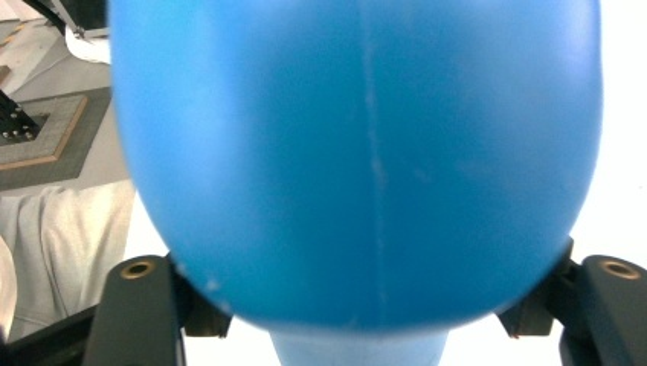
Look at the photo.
In the real scene, the spot at (72, 29) and the spot at (57, 64) are separated by 0.20 metres, point to point.
Along the camera's viewing axis, the spot at (72, 29) is 1.63 metres out.
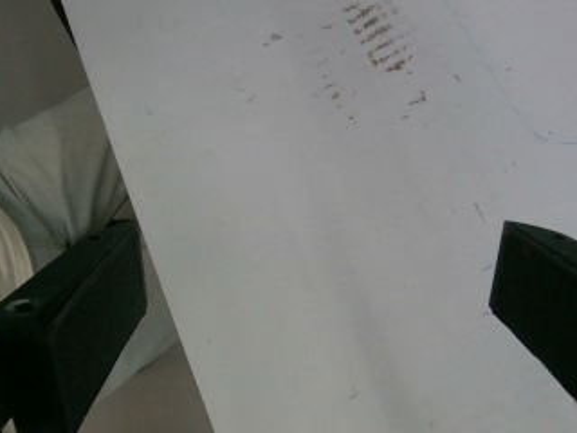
In the real scene, the spot at (377, 390) and the spot at (40, 148) are separated by 0.45 metres, point to point.
Along the camera's viewing axis, the spot at (554, 325) is 0.08 metres out.
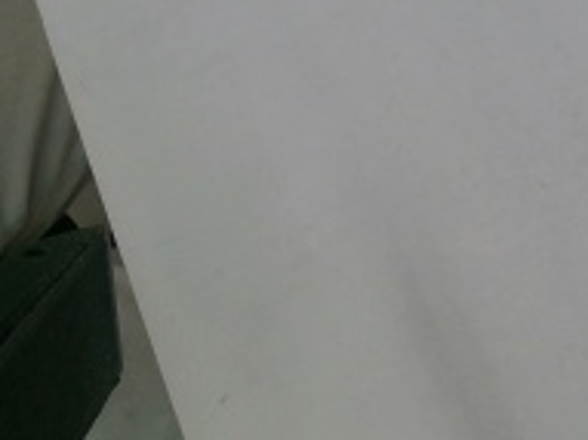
In the real scene, the spot at (146, 407) and the spot at (201, 432) are separated by 0.18 metres, point to point.
Along the camera's viewing axis, the spot at (112, 180) is 0.29 metres out.
